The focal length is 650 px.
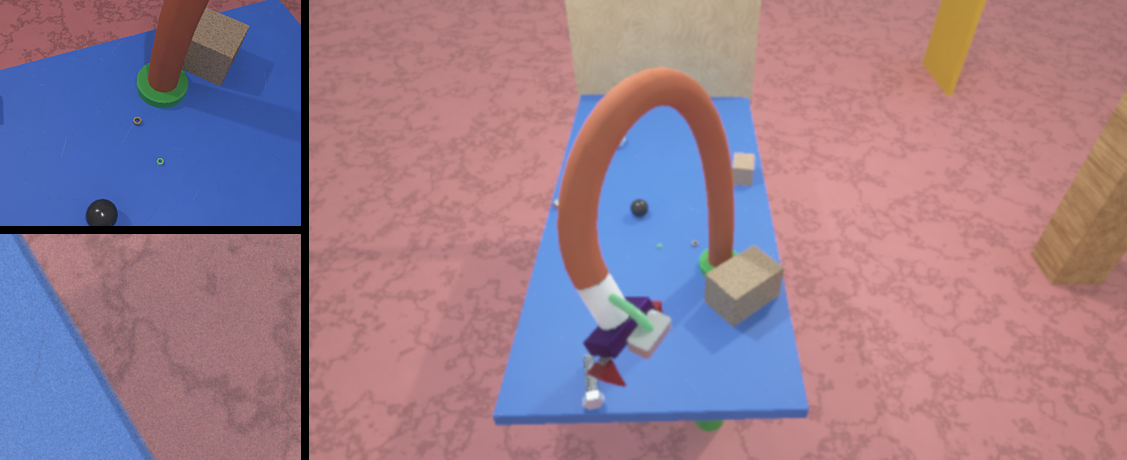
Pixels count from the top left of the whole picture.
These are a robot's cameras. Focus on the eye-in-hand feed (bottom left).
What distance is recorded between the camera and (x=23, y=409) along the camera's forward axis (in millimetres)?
206

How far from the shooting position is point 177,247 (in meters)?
0.815

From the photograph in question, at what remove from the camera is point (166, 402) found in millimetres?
825

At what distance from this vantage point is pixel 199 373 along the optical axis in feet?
2.711

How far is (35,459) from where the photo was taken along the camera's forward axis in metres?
0.207

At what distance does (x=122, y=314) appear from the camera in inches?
32.06
